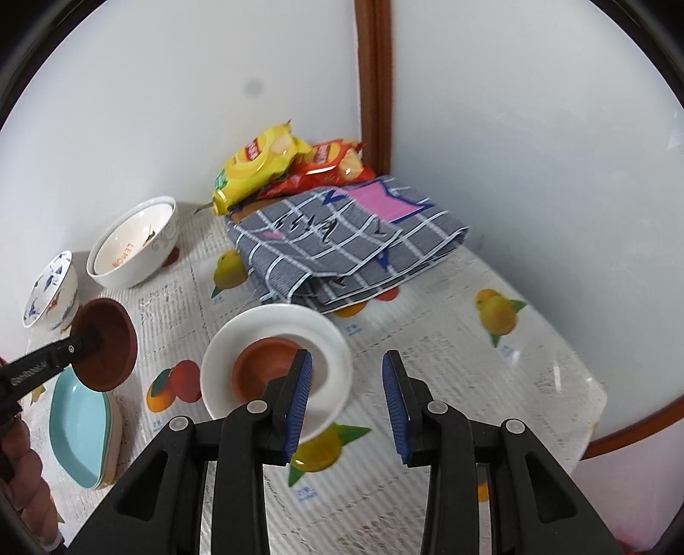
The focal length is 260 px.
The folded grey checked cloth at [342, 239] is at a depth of 32 centimetres.
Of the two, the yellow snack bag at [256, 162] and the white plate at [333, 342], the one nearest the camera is the white plate.
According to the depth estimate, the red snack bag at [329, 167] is 39 centimetres from the camera.
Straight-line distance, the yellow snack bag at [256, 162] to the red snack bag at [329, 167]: 12 centimetres.
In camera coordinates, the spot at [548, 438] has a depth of 18 centimetres.
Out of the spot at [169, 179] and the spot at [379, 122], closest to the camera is the spot at [169, 179].
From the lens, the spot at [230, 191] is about 37 centimetres away.
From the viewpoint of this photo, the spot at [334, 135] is 53 centimetres away.
